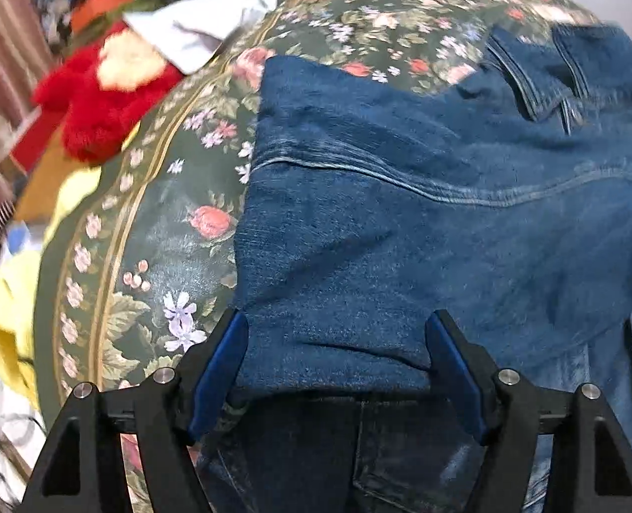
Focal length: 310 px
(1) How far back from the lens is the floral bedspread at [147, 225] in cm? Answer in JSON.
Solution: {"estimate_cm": 13.7}
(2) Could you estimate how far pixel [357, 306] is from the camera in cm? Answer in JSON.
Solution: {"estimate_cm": 11.9}
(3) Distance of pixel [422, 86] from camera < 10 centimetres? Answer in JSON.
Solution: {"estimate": false}
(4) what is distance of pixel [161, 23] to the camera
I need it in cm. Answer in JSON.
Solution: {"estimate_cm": 31.8}
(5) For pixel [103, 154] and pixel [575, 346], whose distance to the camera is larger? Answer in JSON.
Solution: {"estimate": "pixel [103, 154]"}
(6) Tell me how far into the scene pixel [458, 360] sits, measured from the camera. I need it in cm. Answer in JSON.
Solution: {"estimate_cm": 8.1}
